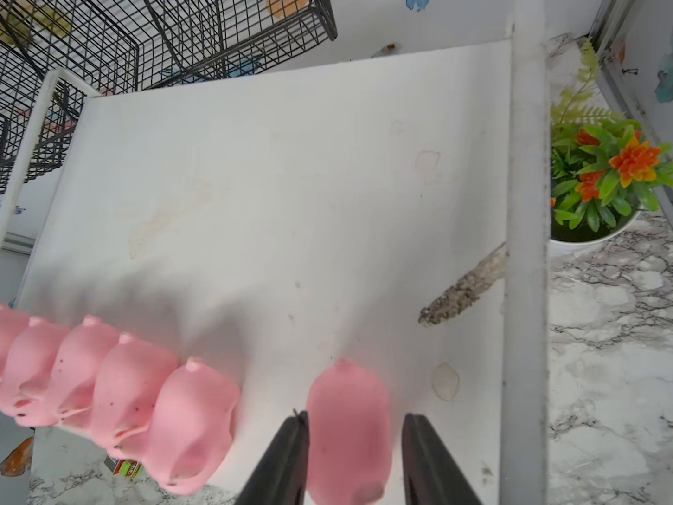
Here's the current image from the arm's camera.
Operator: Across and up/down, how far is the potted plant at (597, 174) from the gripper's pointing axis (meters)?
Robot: Right: 0.217 m; up: 0.028 m.
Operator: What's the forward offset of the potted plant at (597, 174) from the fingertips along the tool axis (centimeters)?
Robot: 21.3 cm.
